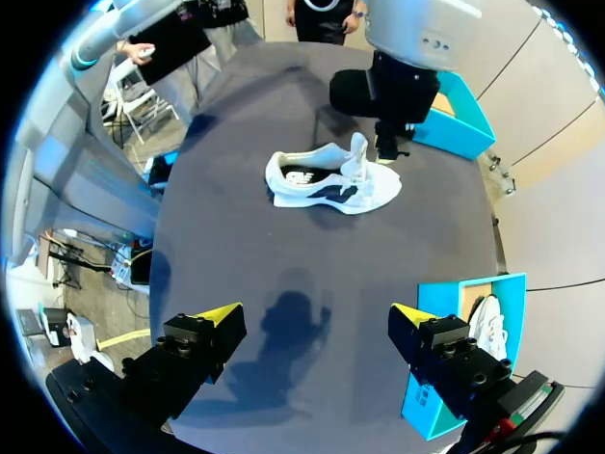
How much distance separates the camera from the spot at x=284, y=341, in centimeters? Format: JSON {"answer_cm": 36.7}
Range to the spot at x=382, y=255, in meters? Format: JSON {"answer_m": 0.414}
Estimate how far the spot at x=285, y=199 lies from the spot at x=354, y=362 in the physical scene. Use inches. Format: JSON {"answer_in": 15.1}
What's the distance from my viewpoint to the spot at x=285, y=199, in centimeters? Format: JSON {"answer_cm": 41.9}
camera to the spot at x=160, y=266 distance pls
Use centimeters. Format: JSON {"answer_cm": 39.7}
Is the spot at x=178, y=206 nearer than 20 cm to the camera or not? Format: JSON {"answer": false}
